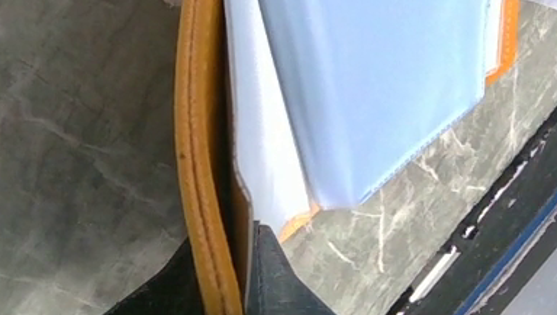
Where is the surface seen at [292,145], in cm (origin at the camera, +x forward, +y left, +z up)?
(14.8, -0.3, 0.3)

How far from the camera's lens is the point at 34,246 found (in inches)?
5.06

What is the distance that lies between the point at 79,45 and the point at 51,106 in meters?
0.01

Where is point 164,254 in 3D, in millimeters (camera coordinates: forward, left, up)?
(156, 29, -24)

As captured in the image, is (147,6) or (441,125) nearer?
(147,6)

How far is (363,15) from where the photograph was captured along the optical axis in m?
0.13

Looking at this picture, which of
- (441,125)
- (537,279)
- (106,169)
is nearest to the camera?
(106,169)

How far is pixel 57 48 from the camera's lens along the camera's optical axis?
10.7cm

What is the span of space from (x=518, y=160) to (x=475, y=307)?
3.86 inches

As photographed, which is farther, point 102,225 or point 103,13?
point 102,225

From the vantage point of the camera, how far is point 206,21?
0.11 meters

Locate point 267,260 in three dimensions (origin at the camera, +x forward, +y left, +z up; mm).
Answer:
(114, 2, -19)

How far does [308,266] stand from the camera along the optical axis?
0.671 feet

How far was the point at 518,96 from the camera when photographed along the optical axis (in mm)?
230

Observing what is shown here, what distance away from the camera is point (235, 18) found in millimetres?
118

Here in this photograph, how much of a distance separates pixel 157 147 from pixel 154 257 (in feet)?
0.11

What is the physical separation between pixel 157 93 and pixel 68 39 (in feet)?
0.08

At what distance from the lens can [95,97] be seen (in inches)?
4.63

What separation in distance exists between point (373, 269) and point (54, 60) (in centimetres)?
16.1

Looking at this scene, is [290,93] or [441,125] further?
[441,125]

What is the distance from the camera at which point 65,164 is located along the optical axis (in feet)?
0.40

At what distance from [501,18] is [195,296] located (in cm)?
13.1

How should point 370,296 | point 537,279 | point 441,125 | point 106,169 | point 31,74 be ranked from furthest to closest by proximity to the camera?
point 537,279 > point 370,296 > point 441,125 > point 106,169 > point 31,74
